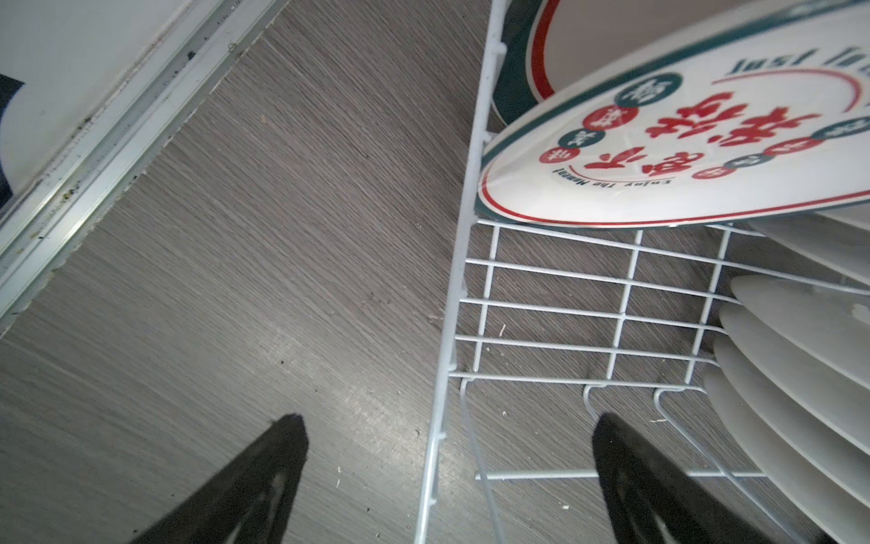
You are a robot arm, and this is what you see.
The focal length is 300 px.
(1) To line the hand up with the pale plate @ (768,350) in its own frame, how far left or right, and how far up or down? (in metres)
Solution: Right: 0.218 m; down: 0.053 m.
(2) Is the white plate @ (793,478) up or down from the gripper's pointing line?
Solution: Down.
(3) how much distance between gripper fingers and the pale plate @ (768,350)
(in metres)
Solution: 0.243 m.
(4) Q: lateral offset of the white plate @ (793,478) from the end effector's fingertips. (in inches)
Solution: Right: 8.2 in.
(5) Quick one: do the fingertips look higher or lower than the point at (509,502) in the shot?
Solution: Higher.
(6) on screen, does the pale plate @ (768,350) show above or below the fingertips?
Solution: Above.
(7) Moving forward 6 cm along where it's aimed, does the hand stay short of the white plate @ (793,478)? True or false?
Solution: False.
